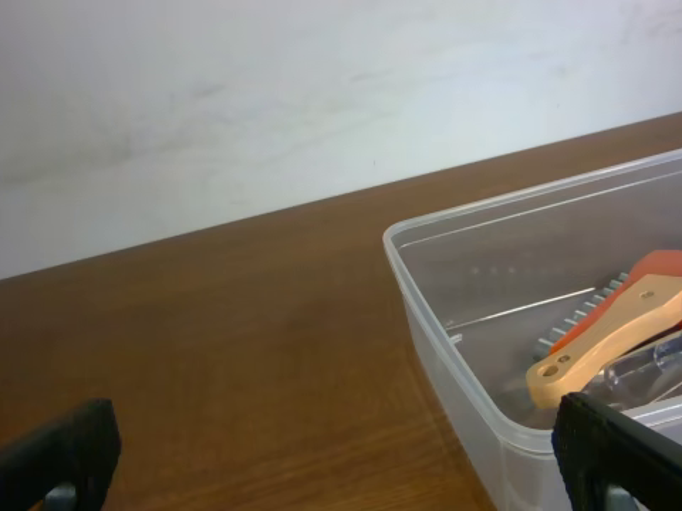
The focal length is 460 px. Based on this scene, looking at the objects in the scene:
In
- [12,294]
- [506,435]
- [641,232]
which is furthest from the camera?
[12,294]

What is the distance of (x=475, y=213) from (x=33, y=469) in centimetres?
29.3

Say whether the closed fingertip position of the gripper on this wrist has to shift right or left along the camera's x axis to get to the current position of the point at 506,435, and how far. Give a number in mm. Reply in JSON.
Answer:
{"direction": "right", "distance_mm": 65}

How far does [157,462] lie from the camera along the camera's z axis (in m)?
0.308

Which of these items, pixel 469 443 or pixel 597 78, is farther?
pixel 597 78

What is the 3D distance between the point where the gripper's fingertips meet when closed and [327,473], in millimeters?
206

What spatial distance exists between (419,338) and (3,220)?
0.558 m

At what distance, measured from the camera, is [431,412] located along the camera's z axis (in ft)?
0.989

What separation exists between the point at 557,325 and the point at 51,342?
1.527 ft

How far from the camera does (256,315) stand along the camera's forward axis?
1.413 feet

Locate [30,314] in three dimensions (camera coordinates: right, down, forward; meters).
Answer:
(-0.348, 0.066, 0.511)

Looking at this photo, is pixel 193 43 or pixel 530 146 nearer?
pixel 193 43

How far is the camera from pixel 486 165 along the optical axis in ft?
2.073

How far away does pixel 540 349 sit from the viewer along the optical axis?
1.071ft

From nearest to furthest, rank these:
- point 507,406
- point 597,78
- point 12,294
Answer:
1. point 507,406
2. point 12,294
3. point 597,78

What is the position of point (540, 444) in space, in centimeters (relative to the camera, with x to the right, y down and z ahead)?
(7.3, 7.0, 16.8)

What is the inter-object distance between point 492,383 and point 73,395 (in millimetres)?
335

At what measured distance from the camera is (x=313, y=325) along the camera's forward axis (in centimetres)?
40.2

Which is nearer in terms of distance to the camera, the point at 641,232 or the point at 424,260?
the point at 424,260

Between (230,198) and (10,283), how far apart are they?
0.994 feet

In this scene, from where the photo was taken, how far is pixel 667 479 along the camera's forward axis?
64mm

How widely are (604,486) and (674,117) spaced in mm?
759

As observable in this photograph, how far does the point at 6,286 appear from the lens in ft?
1.915

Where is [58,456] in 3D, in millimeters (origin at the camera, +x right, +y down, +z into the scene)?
(-46, 33, 75)

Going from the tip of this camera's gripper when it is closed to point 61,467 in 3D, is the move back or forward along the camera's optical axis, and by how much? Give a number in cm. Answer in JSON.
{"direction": "back", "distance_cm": 1.9}

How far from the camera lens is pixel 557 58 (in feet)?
1.983

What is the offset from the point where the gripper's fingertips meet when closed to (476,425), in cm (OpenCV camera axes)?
(6.1, 4.1, 10.7)
